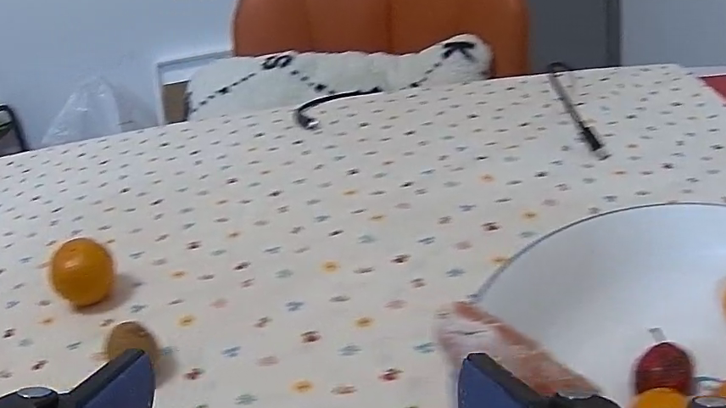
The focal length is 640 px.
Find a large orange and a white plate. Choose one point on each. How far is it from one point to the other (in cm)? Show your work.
Large orange: at (80, 267), depth ≈ 32.8 cm
White plate: at (589, 291), depth ≈ 24.6 cm
Gap across the image ≈ 24.1 cm
Depth gap = 32.8 − 24.6 = 8.2 cm
Total distance = √(gap across the image² + depth gap²) = √(24.1² + 8.2²) = 25.5 cm
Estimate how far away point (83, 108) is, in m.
1.611
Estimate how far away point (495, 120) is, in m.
0.476
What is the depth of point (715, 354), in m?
0.213
